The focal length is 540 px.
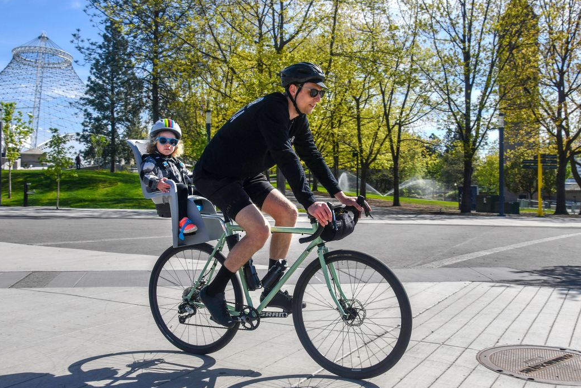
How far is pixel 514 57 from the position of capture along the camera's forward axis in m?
28.9

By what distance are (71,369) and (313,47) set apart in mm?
25947

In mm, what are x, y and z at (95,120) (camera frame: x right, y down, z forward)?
(-18154, -6820, 49971)

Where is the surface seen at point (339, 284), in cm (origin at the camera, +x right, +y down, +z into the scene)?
(30, 55, 333)

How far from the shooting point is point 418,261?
8.77 meters

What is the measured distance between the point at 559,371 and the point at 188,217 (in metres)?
2.57

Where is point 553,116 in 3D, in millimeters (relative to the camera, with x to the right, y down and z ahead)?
(13895, -4107, 29089)

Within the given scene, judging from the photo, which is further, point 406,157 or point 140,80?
point 406,157

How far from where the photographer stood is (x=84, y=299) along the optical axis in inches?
206

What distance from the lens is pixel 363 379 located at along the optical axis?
10.8 feet

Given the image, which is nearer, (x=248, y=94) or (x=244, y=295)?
(x=244, y=295)

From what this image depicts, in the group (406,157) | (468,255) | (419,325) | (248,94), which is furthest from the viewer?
(406,157)

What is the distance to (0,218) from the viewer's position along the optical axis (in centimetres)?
1760

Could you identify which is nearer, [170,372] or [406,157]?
[170,372]

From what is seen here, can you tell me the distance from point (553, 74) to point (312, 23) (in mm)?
13981

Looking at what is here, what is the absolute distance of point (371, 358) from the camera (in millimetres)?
3320

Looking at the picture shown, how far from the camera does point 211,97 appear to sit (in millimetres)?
28307

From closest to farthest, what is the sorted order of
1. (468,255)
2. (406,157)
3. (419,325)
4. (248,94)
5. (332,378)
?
(332,378) < (419,325) < (468,255) < (248,94) < (406,157)

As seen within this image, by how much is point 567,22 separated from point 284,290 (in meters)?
31.0

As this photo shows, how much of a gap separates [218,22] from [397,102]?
1661cm

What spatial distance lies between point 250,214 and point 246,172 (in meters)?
0.31

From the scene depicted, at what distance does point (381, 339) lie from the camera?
3.27 metres

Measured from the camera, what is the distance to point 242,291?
3.66 meters
